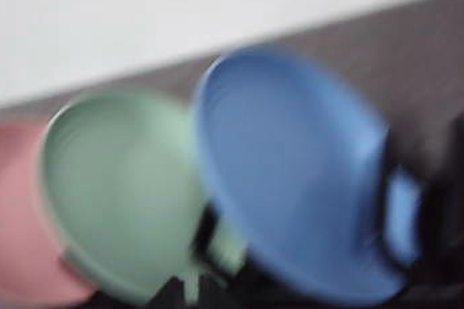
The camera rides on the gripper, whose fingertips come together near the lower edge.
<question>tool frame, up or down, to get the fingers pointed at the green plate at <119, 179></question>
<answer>down</answer>
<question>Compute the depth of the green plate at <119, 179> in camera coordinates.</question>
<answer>approx. 20.2 inches</answer>
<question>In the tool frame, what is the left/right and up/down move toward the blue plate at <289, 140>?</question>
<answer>right: 2.9 inches; down: 3.2 inches</answer>
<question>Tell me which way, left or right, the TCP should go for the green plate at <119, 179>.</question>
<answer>left</answer>
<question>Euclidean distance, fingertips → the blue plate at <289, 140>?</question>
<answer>approx. 13.1 inches</answer>
